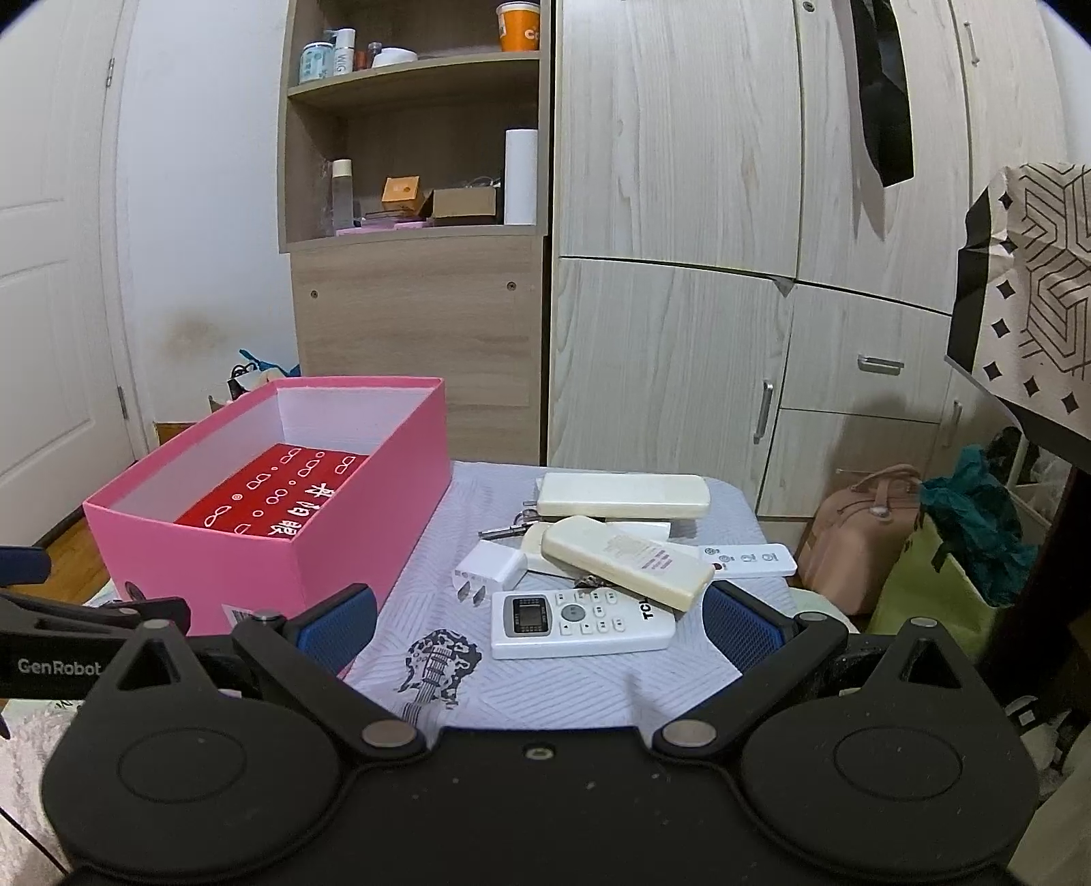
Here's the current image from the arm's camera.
Query: In the camera image, is it false that the white plug isn't on the thin white remote at (x=751, y=561)'s left?
Result: Yes
Query: Placing cropped thumbnails of the thin white remote at (x=751, y=561) and the white plug side by side in their original left-to-right order, which would be at the right end, the white plug or the thin white remote at (x=751, y=561)?
Result: The thin white remote
